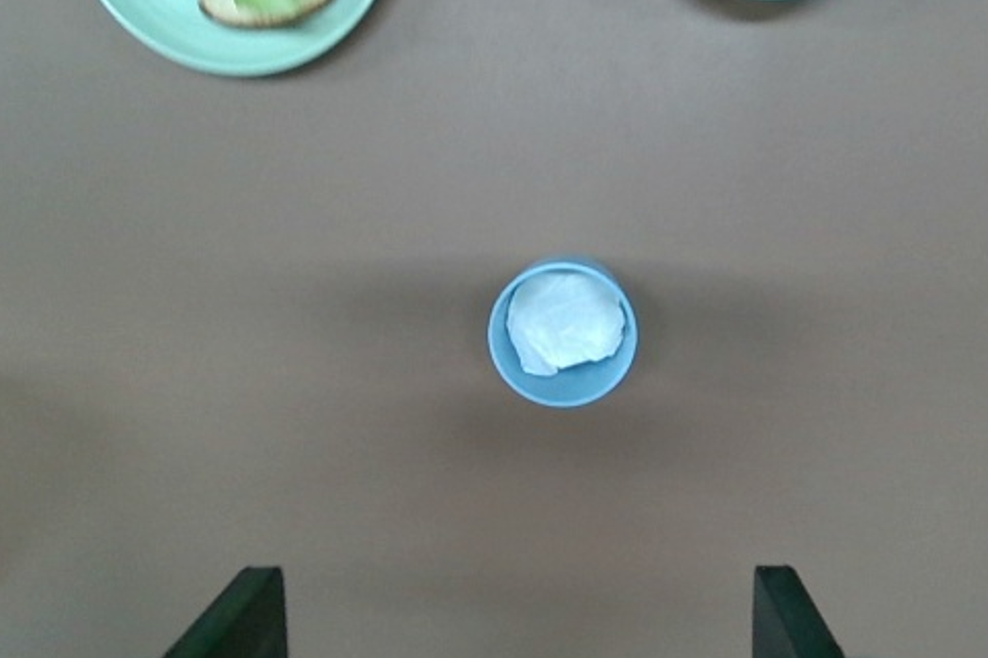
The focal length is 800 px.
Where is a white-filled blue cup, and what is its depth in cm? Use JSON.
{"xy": [577, 386], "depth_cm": 47.1}
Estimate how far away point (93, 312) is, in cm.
53.3
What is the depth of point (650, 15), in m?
0.49
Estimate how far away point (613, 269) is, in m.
0.52
